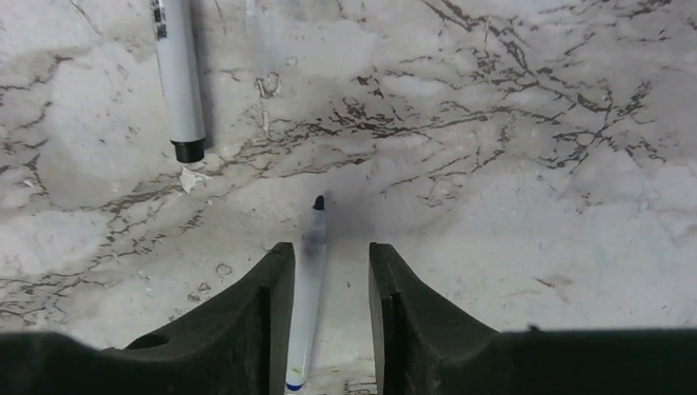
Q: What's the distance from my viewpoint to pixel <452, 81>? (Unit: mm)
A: ~138mm
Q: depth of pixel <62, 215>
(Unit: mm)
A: ~161mm
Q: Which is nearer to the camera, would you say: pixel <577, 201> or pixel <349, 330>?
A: Pixel <577, 201>
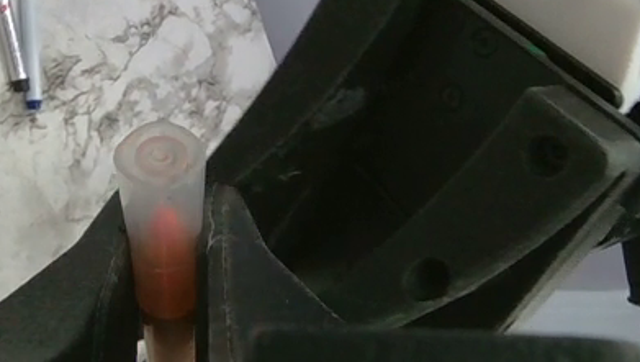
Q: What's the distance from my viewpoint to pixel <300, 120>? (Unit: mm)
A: ~168mm
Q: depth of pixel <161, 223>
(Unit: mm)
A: ~106mm
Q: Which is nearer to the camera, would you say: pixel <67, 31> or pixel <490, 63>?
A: Pixel <490, 63>
